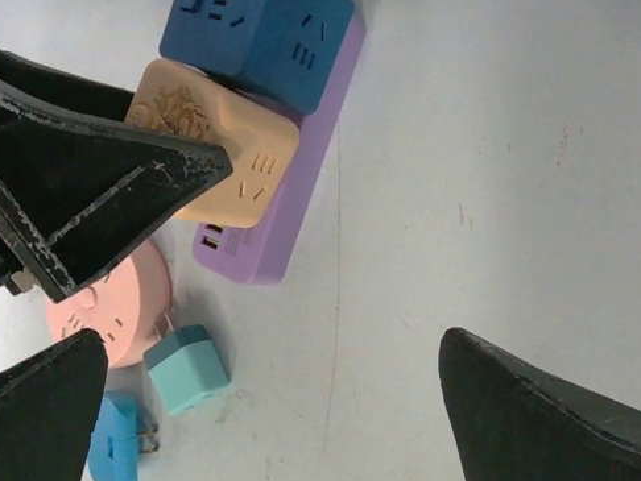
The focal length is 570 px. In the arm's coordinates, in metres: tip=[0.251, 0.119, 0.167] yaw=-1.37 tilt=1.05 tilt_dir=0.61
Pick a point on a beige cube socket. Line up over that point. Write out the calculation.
Beige cube socket: pixel (183, 104)
Where the gripper would land: (459, 316)
Error right in the picture ≈ -0.074 m
Error up in the picture ≈ 0.091 m
Picture right, in the arm's axes = (cos(yaw), sin(yaw)) = (cos(-1.37), sin(-1.37)) = (0.199, -0.980)
Picture up, in the arm's axes = (-sin(yaw), cos(yaw)) = (0.980, 0.199)
Move = error right × picture right + error up × picture up = -0.074 × (0.199, -0.980) + 0.091 × (0.980, 0.199) = (0.074, 0.091) m
Target = tip + move = (0.251, 0.119) + (0.074, 0.091) = (0.325, 0.210) m
Distance to move = √(0.074² + 0.091²) = 0.117 m
Lined up to begin with (within 0.02 m)? 0.117 ≥ 0.02, so no
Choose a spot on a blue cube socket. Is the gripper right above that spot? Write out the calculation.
Blue cube socket: pixel (261, 12)
Where the gripper would land: (459, 316)
Error right in the picture ≈ -0.049 m
Error up in the picture ≈ 0.129 m
Picture right, in the arm's axes = (cos(yaw), sin(yaw)) = (cos(-1.37), sin(-1.37)) = (0.199, -0.980)
Picture up, in the arm's axes = (-sin(yaw), cos(yaw)) = (0.980, 0.199)
Move = error right × picture right + error up × picture up = -0.049 × (0.199, -0.980) + 0.129 × (0.980, 0.199) = (0.117, 0.074) m
Target = tip + move = (0.251, 0.119) + (0.117, 0.074) = (0.368, 0.193) m
Distance to move = √(0.117² + 0.074²) = 0.138 m
Lined up (within 0.02 m)? 0.138 ≥ 0.02, so no
